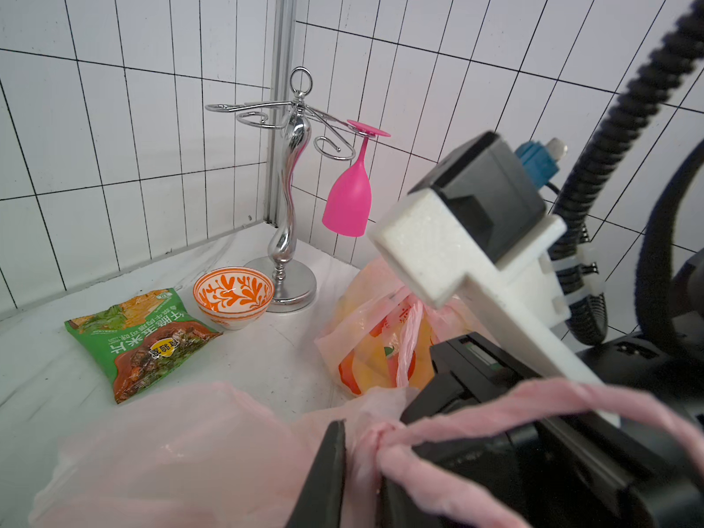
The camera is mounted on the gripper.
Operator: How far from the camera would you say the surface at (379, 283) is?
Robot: It's 389 millimeters away.
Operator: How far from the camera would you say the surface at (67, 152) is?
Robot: It's 424 millimeters away.
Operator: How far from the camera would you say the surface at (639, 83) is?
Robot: It's 78 millimeters away.
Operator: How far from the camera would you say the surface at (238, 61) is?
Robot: It's 584 millimeters away.
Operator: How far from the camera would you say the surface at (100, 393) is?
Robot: It's 338 millimeters away.
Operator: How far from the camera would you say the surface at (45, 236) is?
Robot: It's 439 millimeters away.
